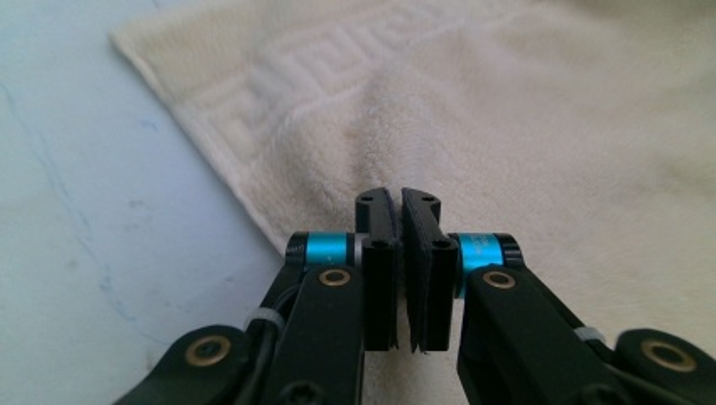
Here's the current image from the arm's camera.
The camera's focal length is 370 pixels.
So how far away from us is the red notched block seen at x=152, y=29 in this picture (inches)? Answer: Not in this picture
From the camera, how far is the spot at x=345, y=24 (inches)? Answer: 7.7 inches
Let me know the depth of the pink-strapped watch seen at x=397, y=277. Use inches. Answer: Not in the image
Locate the towel and estimate the distance from the camera (inches). Answer: x=507, y=127, 7.0 inches
